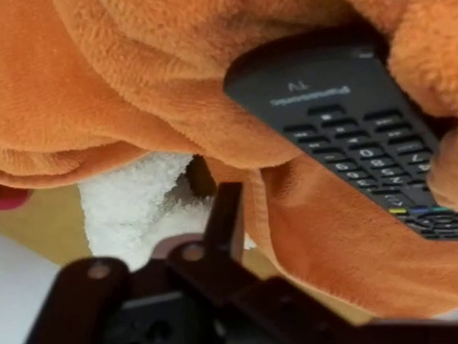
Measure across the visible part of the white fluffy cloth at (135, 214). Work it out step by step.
Real size ≈ 6.5 cm
Opposite edges: (86, 234), (191, 192)
Size in the image = √((191 − 86)² + (234 − 192)²) = 113 px
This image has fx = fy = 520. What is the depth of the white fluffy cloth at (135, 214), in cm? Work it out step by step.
Distance = focal length × real size / size in the image = 520 × 6.5 / 113 = 29.9 cm
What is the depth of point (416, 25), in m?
0.12
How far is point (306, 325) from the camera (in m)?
0.09
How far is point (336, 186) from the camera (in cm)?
30.9
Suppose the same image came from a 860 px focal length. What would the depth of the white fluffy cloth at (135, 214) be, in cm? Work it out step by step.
Distance = focal length × real size / size in the image = 860 × 6.5 / 113 = 49.5 cm
